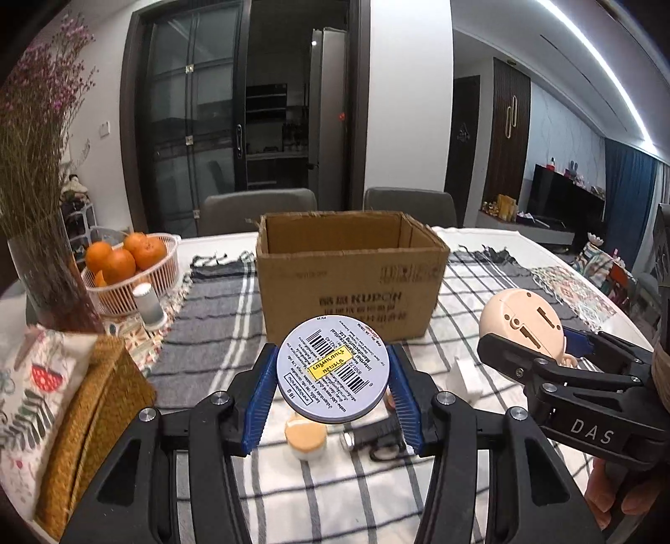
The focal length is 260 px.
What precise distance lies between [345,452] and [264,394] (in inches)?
7.61

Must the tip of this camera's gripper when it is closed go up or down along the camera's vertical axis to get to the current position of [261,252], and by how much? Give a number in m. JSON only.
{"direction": "up", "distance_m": 0.069}

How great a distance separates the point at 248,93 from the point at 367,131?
7.860 ft

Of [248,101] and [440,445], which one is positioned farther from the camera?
[248,101]

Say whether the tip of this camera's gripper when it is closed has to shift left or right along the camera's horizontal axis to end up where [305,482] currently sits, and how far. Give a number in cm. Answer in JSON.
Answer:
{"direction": "left", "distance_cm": 2.6}

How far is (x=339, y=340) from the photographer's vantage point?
0.362ft

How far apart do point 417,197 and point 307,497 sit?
0.894 meters

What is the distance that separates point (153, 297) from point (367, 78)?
5.018ft

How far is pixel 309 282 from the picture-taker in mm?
277

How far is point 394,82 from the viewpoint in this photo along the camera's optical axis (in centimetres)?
115.7

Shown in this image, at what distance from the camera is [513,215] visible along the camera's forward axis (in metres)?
2.246

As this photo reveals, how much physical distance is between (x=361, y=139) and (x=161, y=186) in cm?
131.9

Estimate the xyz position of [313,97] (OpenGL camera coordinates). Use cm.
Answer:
(-12.4, 122.2, -135.4)

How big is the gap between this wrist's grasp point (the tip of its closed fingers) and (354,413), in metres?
0.043

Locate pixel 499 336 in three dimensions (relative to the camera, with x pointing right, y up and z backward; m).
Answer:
(0.095, -0.029, -0.122)

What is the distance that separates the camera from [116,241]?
3.978 feet

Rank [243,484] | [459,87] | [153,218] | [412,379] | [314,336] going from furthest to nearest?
1. [459,87]
2. [153,218]
3. [243,484]
4. [314,336]
5. [412,379]

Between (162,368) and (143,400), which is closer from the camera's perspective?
(143,400)

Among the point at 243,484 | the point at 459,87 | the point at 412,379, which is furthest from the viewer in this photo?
the point at 459,87

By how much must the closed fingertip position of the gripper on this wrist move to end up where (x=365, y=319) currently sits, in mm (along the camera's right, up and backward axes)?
(43, -9, -192)

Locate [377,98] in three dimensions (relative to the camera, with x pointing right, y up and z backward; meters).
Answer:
(0.265, 1.096, -1.208)

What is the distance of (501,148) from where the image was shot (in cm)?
213.8

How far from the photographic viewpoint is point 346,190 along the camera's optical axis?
1.642 metres

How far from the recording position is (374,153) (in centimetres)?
140.0

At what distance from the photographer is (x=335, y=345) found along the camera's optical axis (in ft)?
0.357

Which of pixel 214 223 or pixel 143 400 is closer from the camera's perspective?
pixel 143 400

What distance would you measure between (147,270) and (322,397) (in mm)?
438
